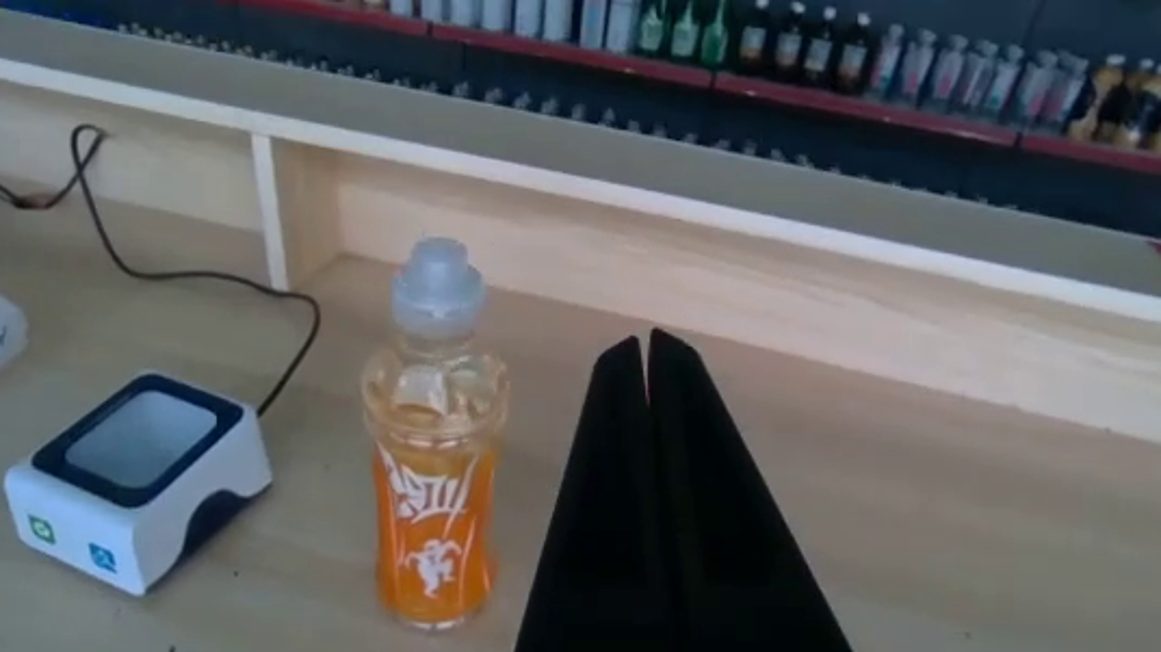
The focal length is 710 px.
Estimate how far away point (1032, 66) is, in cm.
162.2
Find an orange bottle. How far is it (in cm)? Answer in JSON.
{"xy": [432, 468], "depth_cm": 31.9}
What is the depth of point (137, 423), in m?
0.41
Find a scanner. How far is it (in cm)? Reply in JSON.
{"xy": [135, 477], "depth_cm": 38.8}
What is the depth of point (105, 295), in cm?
59.4
